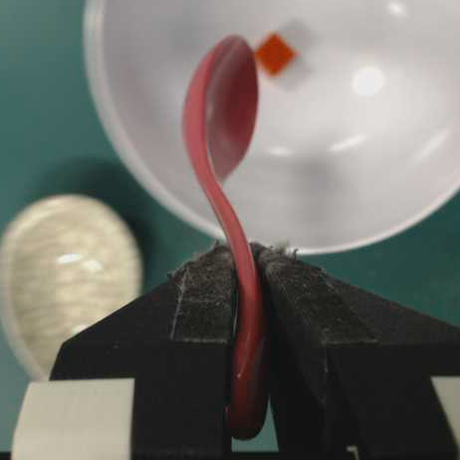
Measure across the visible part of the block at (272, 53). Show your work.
Physical size ≈ 1.4 cm
Opposite edges: (262, 43), (285, 67)
Apparent size = √((285 - 262)² + (67 - 43)²) = 33 px
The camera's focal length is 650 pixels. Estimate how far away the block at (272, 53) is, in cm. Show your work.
Distance = focal length · physical size / apparent size = 650 · 1.4 / 33 = 27.6 cm
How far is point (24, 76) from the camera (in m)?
0.308
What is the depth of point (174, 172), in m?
0.252
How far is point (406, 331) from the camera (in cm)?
9.0
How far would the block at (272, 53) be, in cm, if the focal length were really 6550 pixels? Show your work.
Distance = focal length · physical size / apparent size = 6550 · 1.4 / 33 = 277.9 cm
